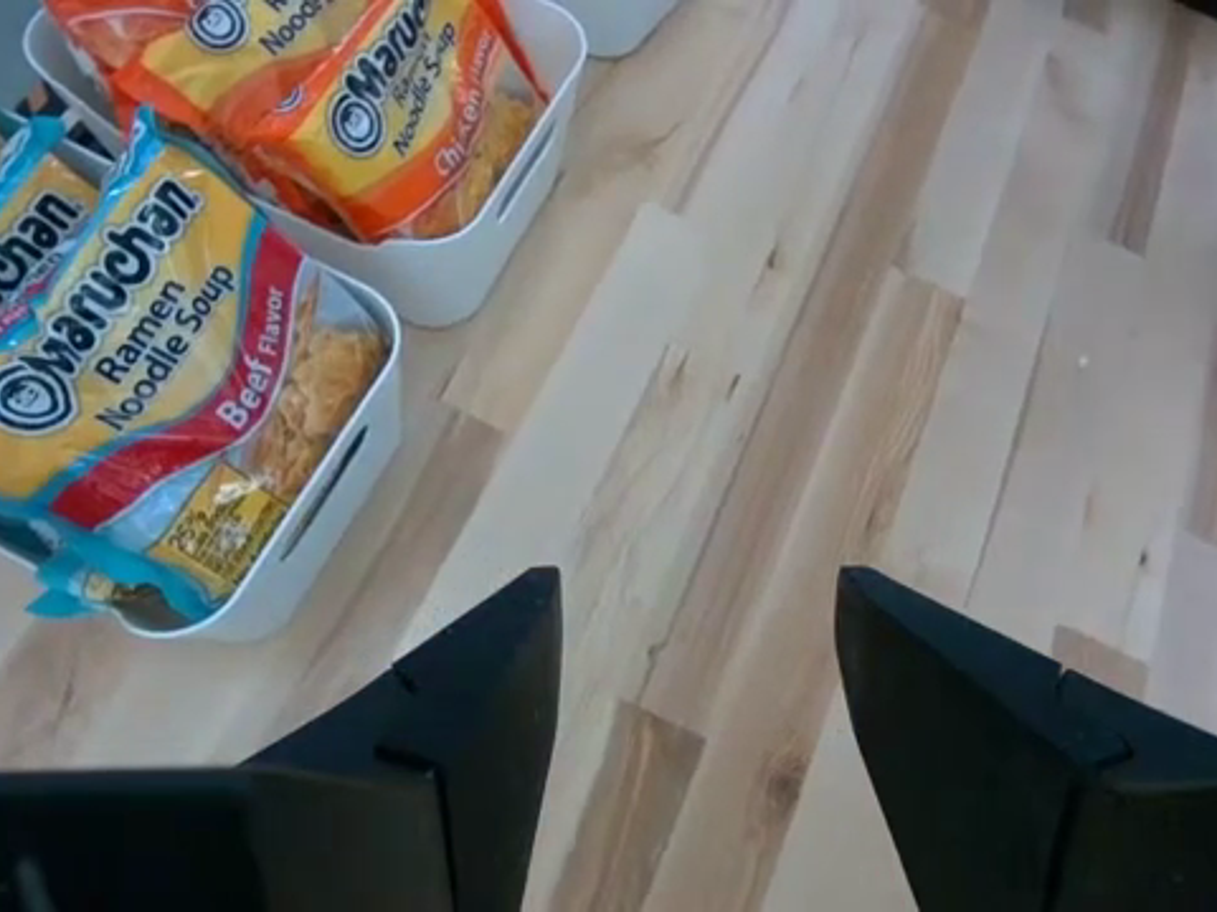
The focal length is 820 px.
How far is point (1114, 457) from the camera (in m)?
0.411
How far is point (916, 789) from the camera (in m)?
0.084
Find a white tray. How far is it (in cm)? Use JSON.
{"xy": [432, 274], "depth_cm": 33.7}
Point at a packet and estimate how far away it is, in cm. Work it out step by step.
Pixel: (135, 404)
Endpoints: (16, 517), (269, 231)
Span in pixels = √((269 - 16)² + (517 - 231)²) = 382 px
Real span ≈ 12.1 cm
Depth = focal length · real span / span in pixels = 820 · 12.1 / 382 = 26.0 cm
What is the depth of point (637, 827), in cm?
32.6
